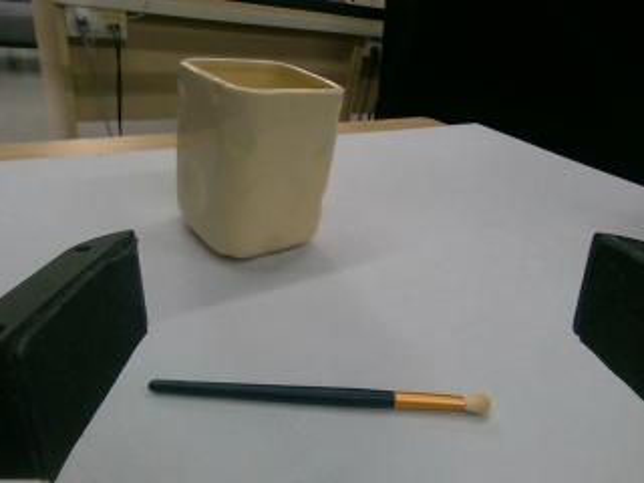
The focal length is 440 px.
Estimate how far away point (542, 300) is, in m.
0.304
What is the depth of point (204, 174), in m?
0.261
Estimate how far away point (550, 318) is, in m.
0.286
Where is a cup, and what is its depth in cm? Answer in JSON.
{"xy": [258, 115], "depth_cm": 23.1}
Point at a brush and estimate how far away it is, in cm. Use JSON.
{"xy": [296, 395], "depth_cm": 19.6}
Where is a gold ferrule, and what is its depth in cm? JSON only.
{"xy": [407, 399], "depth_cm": 20.1}
